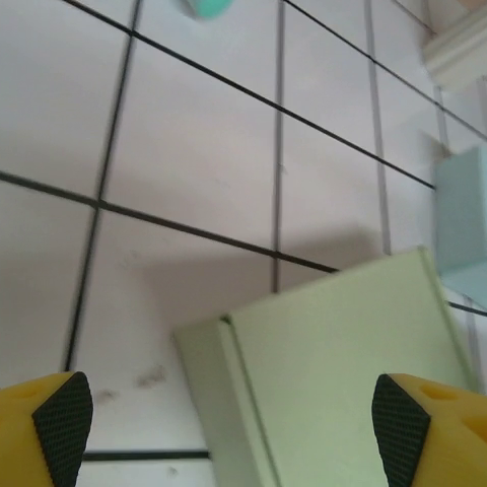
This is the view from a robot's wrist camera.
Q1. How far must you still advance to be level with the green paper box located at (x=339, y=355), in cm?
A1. 6.9 cm.

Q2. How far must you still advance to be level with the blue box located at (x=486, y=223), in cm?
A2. 19.6 cm.

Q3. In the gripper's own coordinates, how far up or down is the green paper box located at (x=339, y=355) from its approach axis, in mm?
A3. Move the gripper 50 mm down.

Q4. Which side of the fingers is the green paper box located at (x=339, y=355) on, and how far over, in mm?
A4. Around 48 mm to the right.

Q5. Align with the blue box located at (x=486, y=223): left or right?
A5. My answer: right.

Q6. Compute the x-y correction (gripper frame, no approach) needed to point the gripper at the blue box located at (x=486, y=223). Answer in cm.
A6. Move the gripper 18.5 cm to the right and 4.1 cm down.

